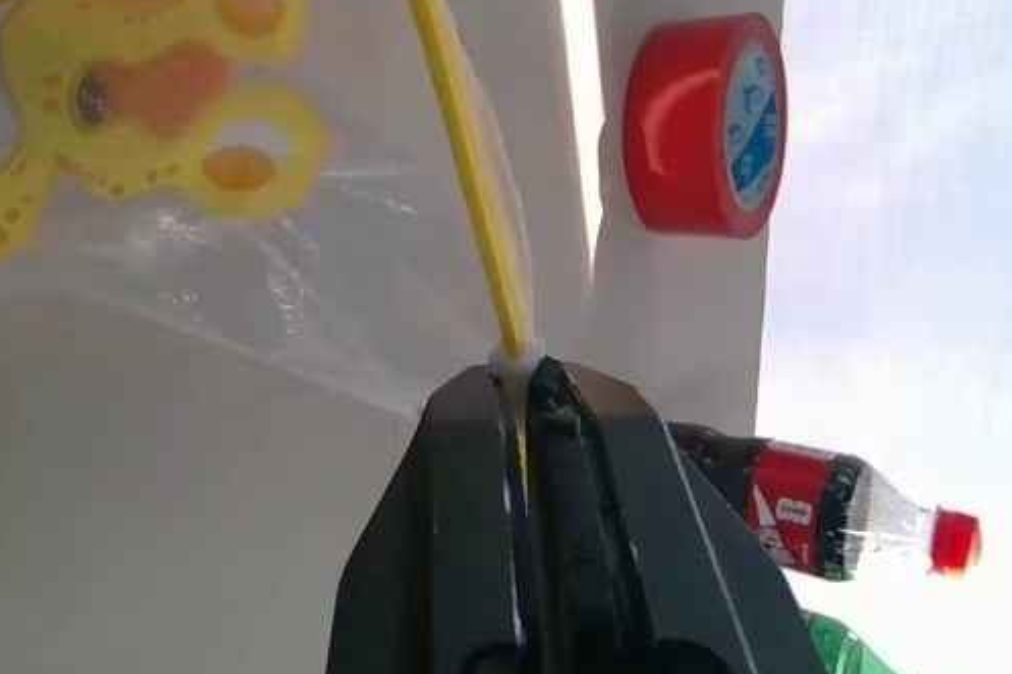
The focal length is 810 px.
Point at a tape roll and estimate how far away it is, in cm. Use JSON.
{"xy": [705, 92], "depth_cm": 37.6}
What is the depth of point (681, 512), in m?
0.065
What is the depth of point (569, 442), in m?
0.076
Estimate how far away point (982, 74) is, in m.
0.691
